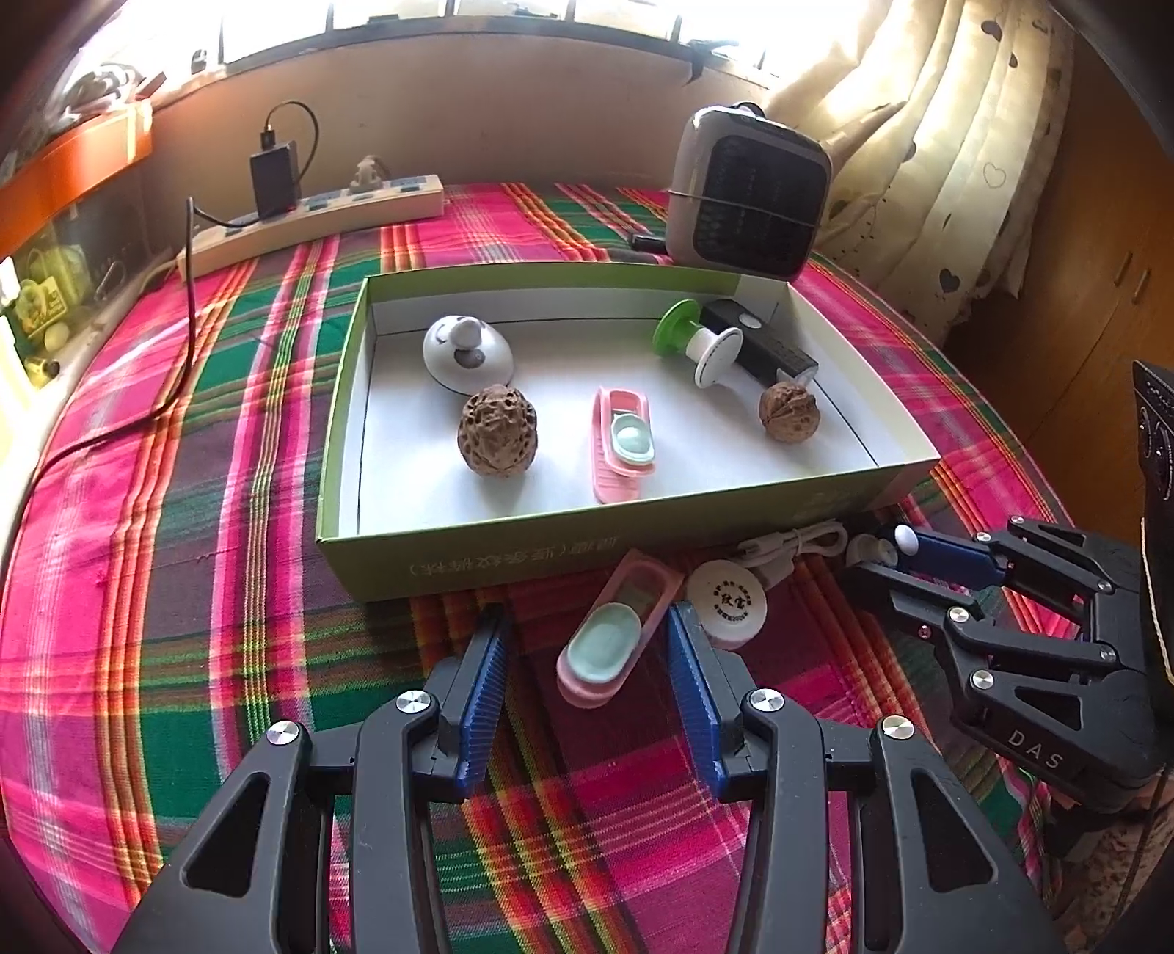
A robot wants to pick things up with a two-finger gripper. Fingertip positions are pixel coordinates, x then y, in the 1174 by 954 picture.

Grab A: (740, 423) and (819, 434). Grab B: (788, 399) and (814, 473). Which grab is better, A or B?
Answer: A

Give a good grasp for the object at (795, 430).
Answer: [[741, 421], [818, 435]]

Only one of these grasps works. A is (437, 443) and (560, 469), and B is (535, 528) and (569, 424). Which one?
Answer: A

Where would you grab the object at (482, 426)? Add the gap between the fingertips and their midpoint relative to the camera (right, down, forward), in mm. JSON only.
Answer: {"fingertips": [[427, 456], [566, 454]], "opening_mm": 50, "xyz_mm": [-32, -15, 156]}

